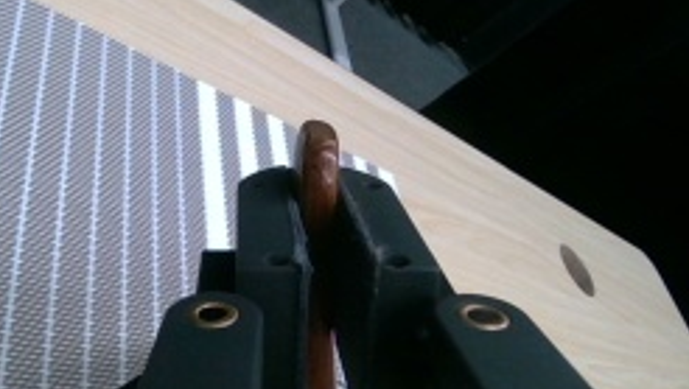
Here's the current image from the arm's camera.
Operator: Depth check: which is nearer the camera, pixel (555, 306) or the spoon handle at (315, 166)?
a) pixel (555, 306) b) the spoon handle at (315, 166)
Robot: b
Operator: How much more distant from the viewpoint is pixel (589, 90) than pixel (480, 370)?
a) 0.458m b) 1.600m c) 0.695m d) 1.055m
Robot: b
Operator: What's the distance between the spoon handle at (315, 166) and pixel (264, 82)?
a) 0.258m b) 0.393m c) 0.169m
Robot: a
Operator: Taking depth into account, what's the distance between pixel (480, 370) and pixel (43, 216)?
a) 0.082m b) 0.175m c) 0.056m d) 0.120m
Robot: b
Operator: Check whether pixel (264, 82) lies at a greater depth than pixel (43, 216).
a) Yes b) No
Robot: a
Operator: what depth is pixel (284, 281) at
a) 0.078m b) 0.139m c) 0.044m d) 0.025m
Robot: a
Operator: Estimate how far from the lens pixel (113, 104) is.
a) 0.079m b) 0.245m c) 0.139m
Robot: b
